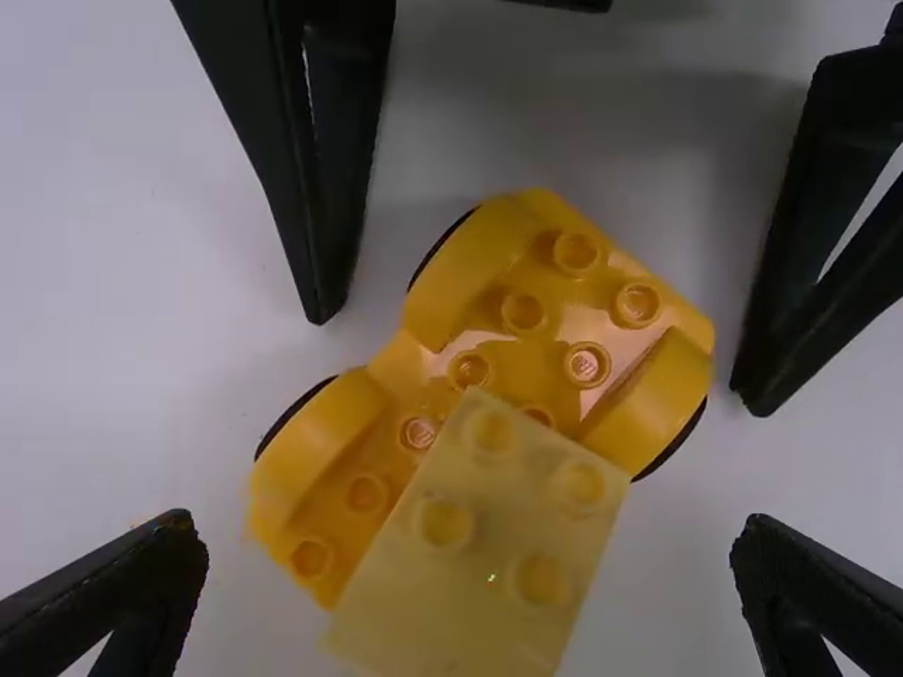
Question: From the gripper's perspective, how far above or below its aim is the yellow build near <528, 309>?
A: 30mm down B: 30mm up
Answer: B: 30mm up

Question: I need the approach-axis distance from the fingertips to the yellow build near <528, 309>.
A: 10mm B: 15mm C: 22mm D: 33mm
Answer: D: 33mm

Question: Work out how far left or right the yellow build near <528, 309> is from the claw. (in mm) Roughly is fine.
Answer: 13mm to the right

